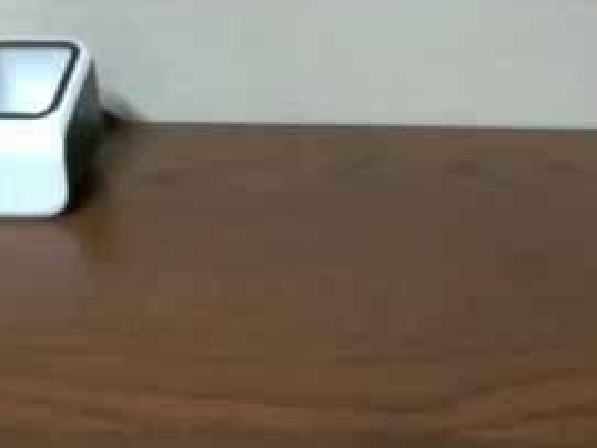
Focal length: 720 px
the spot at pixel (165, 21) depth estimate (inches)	22.5
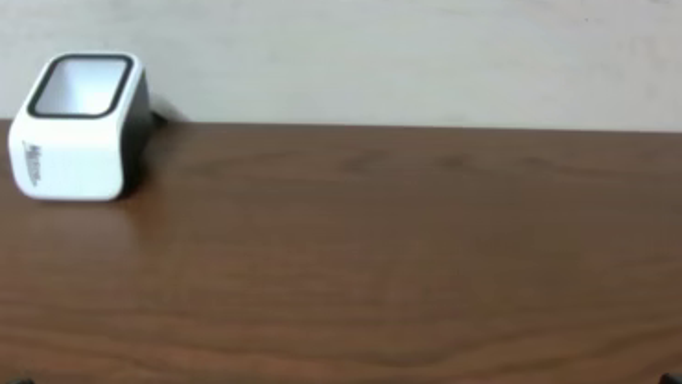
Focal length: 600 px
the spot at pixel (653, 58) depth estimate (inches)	22.2
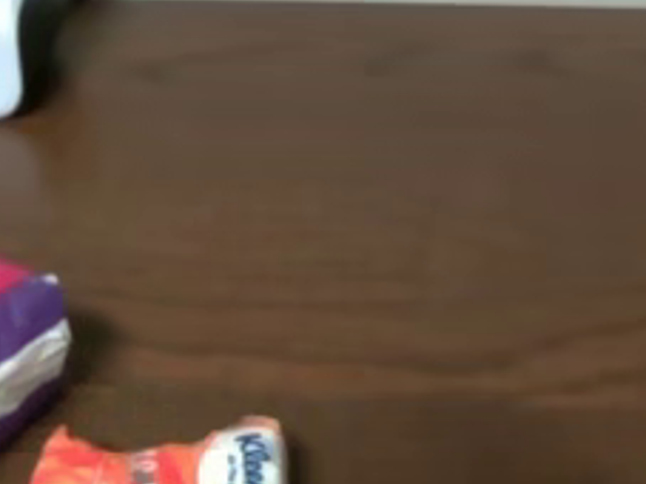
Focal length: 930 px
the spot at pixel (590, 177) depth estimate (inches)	16.6
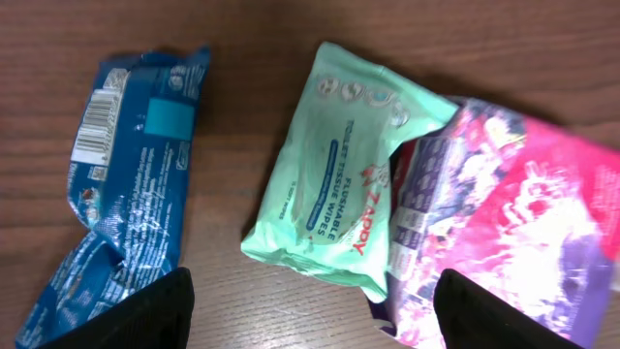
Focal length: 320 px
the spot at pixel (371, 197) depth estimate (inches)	6.0
